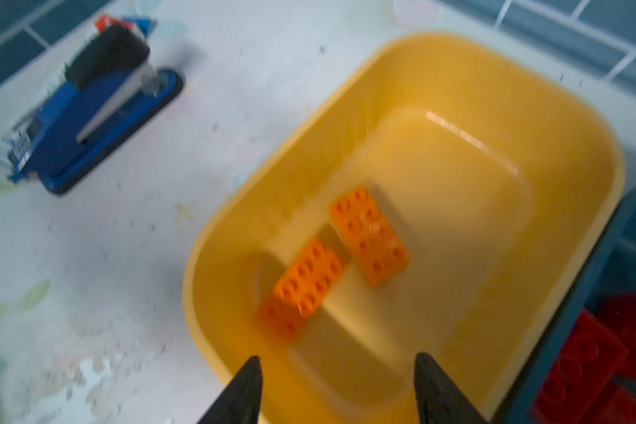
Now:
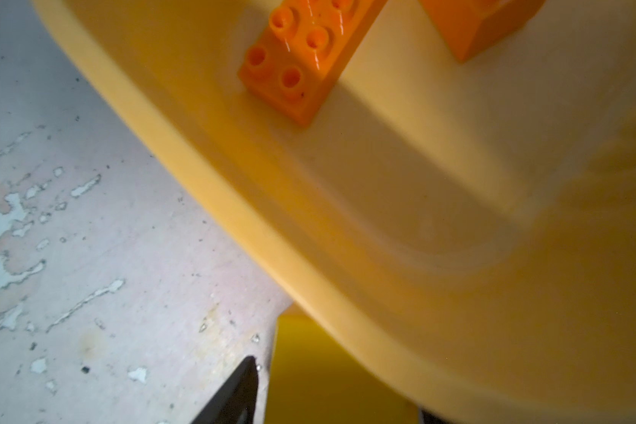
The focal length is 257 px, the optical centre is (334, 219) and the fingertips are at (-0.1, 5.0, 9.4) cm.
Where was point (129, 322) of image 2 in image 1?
out of view
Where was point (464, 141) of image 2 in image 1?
[377, 331]
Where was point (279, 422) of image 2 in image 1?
out of view
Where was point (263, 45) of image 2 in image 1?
[276, 306]
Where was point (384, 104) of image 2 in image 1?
[336, 312]
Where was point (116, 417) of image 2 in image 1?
out of view
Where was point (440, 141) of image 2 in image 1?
[363, 331]
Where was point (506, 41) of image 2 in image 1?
[396, 274]
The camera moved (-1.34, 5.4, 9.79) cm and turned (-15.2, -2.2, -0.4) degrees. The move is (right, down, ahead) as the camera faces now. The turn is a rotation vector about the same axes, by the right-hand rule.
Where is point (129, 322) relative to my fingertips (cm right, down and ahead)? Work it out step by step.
Match in image 1: out of view, so can't triangulate
Estimated depth ≈ 11.2 cm
Right of the camera ≈ -9.0 cm
Down from the camera ≈ 4.2 cm
From the fingertips = (right, down, depth) - fingertips = (-9.0, 4.2, 11.2) - (-0.1, 5.0, 9.4) = (-8.9, -0.8, 1.8) cm
Would the fingertips close on that exact spot? no
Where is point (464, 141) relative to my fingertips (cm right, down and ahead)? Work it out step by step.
Match in image 1: (377, 331)
Lens distortion: small, but non-square pixels can throw off triangulation
Estimated depth ≈ 10.2 cm
Right of the camera ≈ 5.2 cm
Down from the camera ≈ -2.9 cm
From the fingertips = (right, down, depth) - fingertips = (5.2, -2.9, 10.2) - (-0.1, 5.0, 9.4) = (5.3, -7.9, 0.8) cm
Would the fingertips close on that exact spot? no
